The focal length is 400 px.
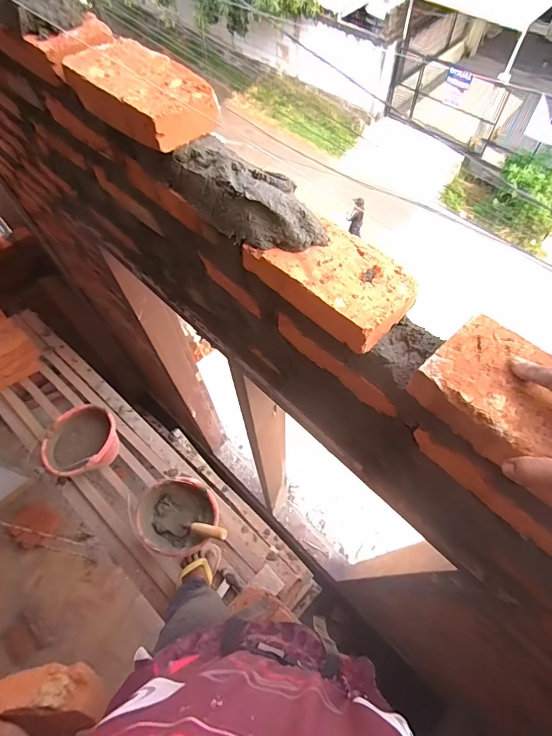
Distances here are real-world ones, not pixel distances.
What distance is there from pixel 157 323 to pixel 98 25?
97.2cm

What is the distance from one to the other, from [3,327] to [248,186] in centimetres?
168.4

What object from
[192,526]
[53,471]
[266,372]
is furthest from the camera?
[53,471]

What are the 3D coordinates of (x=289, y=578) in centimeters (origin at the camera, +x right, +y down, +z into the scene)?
(4.7, 73.7, 140.4)

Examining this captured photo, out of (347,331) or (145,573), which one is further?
(145,573)

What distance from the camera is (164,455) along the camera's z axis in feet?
5.35

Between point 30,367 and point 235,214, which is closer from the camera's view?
point 235,214

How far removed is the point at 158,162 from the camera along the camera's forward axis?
20.01 inches

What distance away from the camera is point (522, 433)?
342 mm

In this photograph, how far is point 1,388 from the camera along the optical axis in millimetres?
1823

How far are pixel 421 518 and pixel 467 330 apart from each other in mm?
360

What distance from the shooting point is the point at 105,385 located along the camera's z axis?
1834 millimetres

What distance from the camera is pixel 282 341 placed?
1.921ft

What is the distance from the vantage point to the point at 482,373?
1.221 feet

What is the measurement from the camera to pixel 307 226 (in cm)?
45.2

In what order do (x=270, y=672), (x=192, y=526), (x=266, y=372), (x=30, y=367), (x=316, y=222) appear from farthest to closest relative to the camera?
(x=30, y=367) → (x=192, y=526) → (x=266, y=372) → (x=316, y=222) → (x=270, y=672)

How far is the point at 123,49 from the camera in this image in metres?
0.52

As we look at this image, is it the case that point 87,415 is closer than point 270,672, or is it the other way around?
point 270,672

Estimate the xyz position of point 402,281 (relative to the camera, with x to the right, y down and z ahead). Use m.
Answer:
(0.138, -0.094, 0.438)

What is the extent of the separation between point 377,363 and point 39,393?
2.42 m

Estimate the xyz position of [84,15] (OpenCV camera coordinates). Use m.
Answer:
(-0.269, -0.495, 0.563)

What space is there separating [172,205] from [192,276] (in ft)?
0.52

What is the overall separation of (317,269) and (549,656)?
728mm
